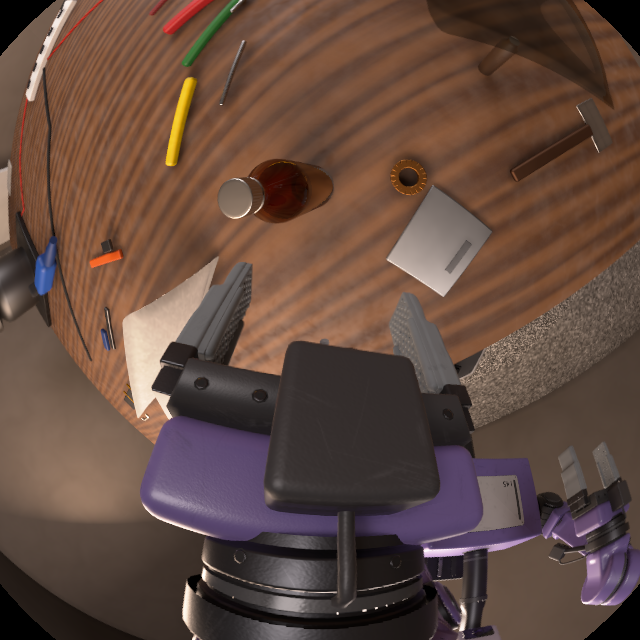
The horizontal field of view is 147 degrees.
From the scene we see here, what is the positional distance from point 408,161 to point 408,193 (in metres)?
0.047

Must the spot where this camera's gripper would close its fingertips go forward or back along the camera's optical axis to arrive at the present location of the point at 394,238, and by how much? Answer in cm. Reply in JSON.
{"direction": "forward", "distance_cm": 20.0}

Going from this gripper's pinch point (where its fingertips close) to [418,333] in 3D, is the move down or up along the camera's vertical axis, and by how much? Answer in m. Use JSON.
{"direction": "down", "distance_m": 0.023}

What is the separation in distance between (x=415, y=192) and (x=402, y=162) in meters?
0.047

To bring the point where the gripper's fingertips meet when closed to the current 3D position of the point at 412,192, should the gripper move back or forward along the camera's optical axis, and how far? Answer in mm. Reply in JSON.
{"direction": "forward", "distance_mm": 146}

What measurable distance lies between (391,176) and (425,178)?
0.048 m

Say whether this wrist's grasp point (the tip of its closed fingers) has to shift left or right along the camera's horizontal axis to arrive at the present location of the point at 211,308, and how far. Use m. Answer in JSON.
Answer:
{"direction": "left", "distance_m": 0.052}

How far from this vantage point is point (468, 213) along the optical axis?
0.301 meters

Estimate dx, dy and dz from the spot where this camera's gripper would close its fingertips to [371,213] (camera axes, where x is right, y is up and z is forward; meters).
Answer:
(0.074, 0.144, 0.189)

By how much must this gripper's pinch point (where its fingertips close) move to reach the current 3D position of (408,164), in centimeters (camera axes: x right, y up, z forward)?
(11.8, 19.8, 12.6)

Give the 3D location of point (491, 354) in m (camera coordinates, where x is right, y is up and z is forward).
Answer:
(1.034, -0.208, 1.253)

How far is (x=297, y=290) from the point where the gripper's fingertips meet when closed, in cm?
29.4

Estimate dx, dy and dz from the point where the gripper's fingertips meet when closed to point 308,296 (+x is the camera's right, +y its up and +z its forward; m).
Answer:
(-0.024, 0.026, 0.290)

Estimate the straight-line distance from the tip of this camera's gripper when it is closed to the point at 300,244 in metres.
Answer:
0.267

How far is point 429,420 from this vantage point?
70mm

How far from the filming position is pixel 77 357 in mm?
1051

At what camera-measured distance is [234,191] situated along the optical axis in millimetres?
160

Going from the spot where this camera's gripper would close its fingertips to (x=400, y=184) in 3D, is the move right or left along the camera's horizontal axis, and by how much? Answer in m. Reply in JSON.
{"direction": "right", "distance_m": 0.109}

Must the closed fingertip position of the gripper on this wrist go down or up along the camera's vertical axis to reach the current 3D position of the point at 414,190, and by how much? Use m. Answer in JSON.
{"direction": "up", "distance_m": 0.166}

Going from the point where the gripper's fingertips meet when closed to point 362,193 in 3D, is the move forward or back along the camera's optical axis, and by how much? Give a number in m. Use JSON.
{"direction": "forward", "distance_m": 0.176}
